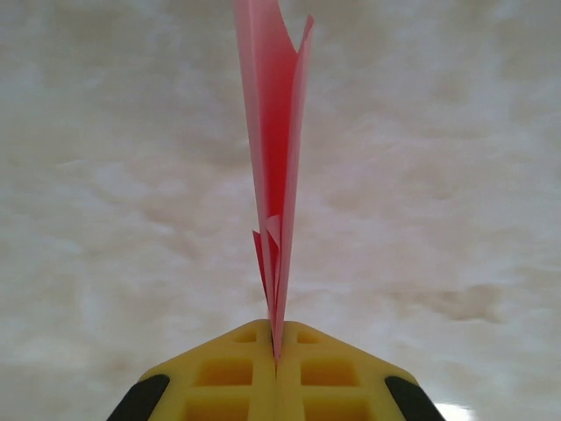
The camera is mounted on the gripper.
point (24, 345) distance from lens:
9.8 inches
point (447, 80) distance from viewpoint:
9.3 inches
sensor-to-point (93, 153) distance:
9.6 inches
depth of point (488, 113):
9.3 inches
